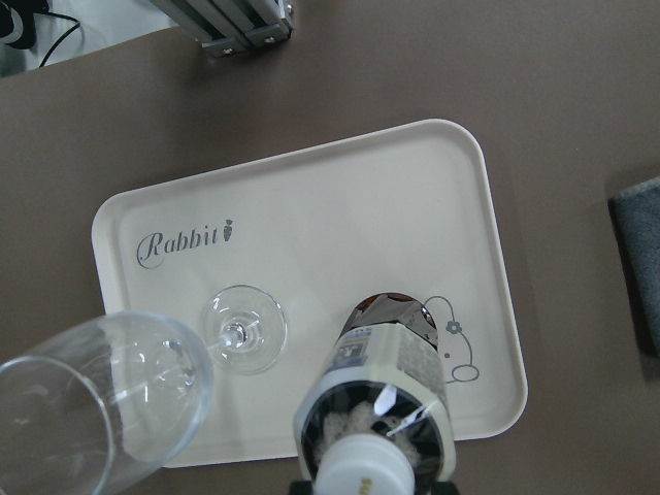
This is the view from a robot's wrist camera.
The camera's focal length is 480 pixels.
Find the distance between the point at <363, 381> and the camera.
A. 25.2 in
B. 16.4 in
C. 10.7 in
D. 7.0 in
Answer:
D. 7.0 in
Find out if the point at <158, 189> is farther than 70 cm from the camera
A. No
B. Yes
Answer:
A. No
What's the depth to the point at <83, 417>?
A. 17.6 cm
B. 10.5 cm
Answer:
A. 17.6 cm
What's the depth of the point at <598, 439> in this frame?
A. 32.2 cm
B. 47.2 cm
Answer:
A. 32.2 cm
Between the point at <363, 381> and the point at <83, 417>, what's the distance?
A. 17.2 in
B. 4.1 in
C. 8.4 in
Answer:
B. 4.1 in
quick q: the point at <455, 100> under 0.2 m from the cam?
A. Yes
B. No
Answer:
B. No
